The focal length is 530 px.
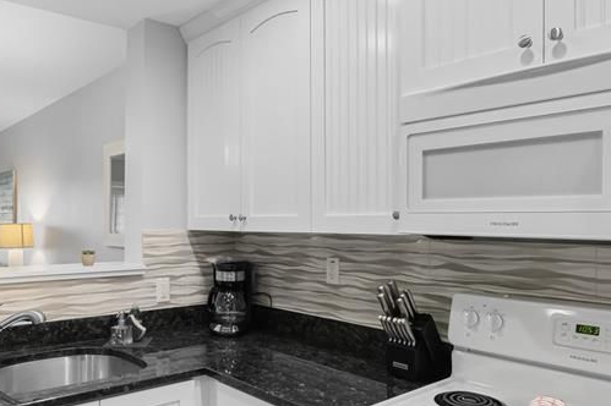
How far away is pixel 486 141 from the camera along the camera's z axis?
54.3 inches

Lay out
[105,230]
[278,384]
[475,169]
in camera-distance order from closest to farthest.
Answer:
[475,169] → [278,384] → [105,230]

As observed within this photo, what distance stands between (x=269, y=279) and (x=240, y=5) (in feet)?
3.92

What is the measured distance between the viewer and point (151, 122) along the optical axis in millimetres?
2322

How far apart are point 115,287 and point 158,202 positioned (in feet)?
1.43

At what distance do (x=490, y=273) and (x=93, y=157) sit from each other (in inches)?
128

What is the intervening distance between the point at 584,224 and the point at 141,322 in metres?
1.73

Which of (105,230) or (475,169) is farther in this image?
(105,230)

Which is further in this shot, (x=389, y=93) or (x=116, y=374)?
(x=116, y=374)

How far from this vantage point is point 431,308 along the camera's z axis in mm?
1879

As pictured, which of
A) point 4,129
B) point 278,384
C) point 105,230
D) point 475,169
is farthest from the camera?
point 4,129

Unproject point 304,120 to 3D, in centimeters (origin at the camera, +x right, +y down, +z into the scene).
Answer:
(-2, -29, 192)

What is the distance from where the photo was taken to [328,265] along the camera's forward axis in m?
2.20

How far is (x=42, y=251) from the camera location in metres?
4.76

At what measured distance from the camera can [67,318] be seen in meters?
2.05

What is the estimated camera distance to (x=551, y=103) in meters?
1.29

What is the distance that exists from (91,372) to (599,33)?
6.50 ft

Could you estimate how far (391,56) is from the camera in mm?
1669

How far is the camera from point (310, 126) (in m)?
1.90

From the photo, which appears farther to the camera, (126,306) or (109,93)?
(109,93)

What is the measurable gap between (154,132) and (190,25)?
1.68 feet

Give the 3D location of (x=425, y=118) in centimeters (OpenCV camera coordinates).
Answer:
(30, -23, 150)

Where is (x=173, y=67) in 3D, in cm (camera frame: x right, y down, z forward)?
(-63, -63, 241)
